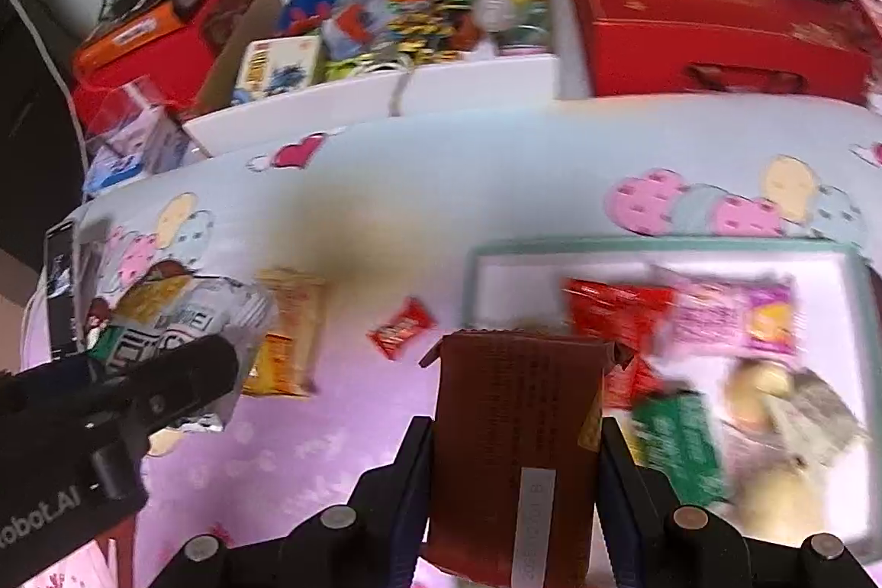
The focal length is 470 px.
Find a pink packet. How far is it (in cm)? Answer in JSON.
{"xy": [737, 318], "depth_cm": 26.4}
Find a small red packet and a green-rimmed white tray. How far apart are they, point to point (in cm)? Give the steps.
Small red packet: pixel (401, 329), depth ≈ 32.8 cm
Green-rimmed white tray: pixel (493, 264), depth ≈ 33.3 cm
Gap across the image ≈ 8.0 cm
Depth gap = 33.3 − 32.8 = 0.5 cm
Distance = √(gap across the image² + depth gap²) = √(8.0² + 0.5²) = 8.0 cm
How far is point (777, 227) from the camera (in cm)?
31.9
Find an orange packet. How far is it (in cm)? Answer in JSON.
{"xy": [287, 333], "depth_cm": 30.7}
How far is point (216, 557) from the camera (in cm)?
6.2
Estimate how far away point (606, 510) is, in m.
0.096
